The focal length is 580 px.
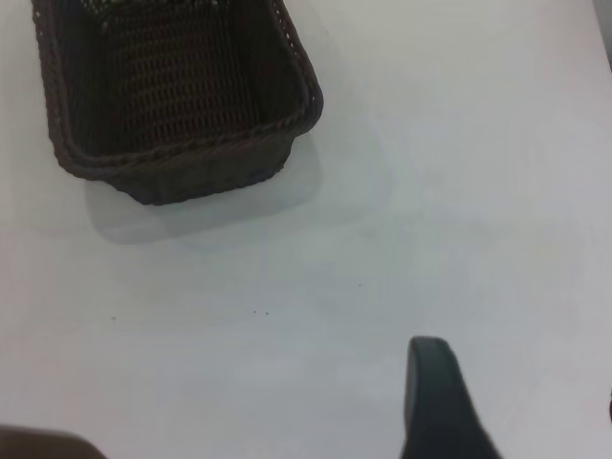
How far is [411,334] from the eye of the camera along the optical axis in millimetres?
451

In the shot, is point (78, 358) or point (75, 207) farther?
point (75, 207)

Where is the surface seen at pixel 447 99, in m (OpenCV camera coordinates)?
(0.144, -0.133, 0.576)

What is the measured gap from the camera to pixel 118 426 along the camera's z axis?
0.409m

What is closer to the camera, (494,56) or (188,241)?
(188,241)

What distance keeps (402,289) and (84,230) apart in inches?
10.48

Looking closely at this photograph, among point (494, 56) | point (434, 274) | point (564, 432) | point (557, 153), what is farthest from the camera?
point (494, 56)

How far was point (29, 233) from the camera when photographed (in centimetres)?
48.3

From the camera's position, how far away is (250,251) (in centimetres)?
48.3

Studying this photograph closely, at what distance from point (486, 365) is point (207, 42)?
15.70 inches

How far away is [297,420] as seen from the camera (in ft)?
1.362

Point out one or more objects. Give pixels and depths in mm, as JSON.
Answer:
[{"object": "black basket", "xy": [172, 95], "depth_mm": 548}]

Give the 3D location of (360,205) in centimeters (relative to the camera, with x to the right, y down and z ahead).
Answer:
(5.3, -2.6, 51.0)

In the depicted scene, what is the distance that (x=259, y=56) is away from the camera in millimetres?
520

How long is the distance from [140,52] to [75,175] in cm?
22.1

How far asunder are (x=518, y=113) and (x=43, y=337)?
0.468 m

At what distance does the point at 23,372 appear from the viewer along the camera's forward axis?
0.426 meters

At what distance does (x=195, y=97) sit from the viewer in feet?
1.801
